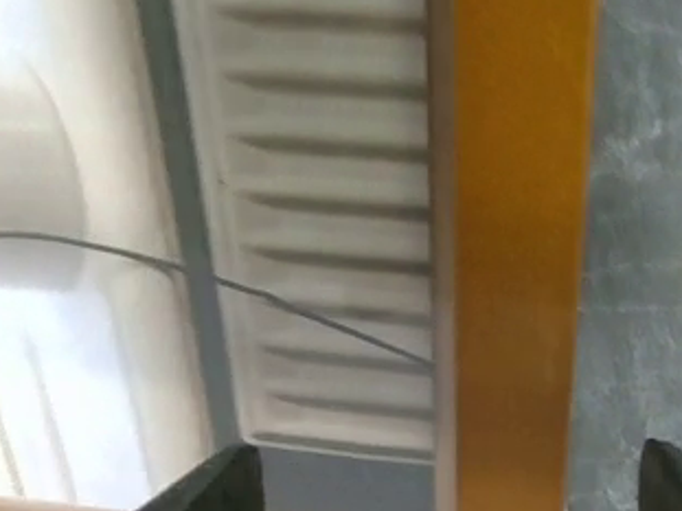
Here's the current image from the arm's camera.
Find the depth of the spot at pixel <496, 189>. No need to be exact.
About 16 cm from the camera.
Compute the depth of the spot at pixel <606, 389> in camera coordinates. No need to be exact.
20 cm.
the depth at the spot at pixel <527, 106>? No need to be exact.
That's 15 cm.
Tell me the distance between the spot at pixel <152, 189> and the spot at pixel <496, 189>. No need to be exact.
About 8 cm apart.
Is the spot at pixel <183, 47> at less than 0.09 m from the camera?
no
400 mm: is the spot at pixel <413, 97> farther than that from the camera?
no
